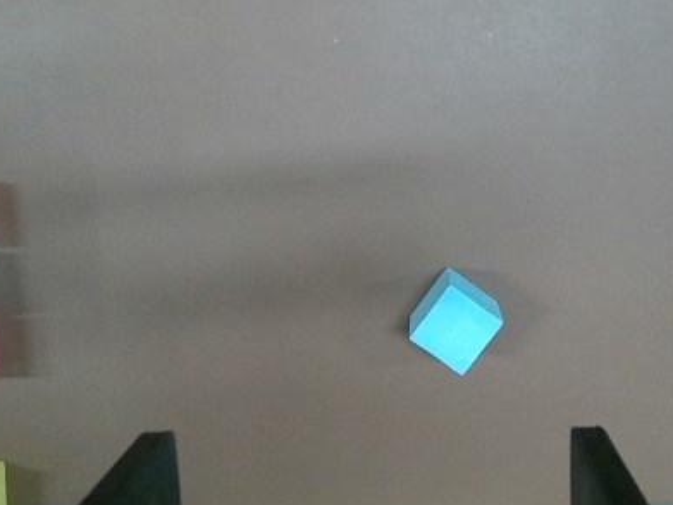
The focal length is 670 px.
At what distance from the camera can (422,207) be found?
24.00 inches

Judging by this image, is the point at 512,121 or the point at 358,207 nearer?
the point at 512,121

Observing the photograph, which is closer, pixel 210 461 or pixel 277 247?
pixel 277 247

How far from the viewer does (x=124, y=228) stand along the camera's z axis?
65.2 centimetres

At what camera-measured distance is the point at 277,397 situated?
0.67 m

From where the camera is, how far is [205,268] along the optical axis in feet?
2.14

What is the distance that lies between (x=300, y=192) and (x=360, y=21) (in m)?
0.16

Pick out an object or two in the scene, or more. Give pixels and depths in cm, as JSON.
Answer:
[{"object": "loose light blue block", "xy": [455, 323], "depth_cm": 57.3}]

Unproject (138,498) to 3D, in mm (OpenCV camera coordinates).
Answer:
(-37, 47, 137)

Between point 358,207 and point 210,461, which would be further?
point 210,461

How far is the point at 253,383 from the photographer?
0.67m

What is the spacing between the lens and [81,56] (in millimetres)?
617

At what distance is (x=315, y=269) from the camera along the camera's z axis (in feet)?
2.09

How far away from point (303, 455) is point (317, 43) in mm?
398

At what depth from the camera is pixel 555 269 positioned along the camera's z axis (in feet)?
1.99

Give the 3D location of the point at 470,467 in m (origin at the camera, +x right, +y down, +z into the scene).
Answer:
(0.134, 0.213, 0.667)

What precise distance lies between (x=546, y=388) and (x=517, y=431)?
5.3 cm

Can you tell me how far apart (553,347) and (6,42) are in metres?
0.58
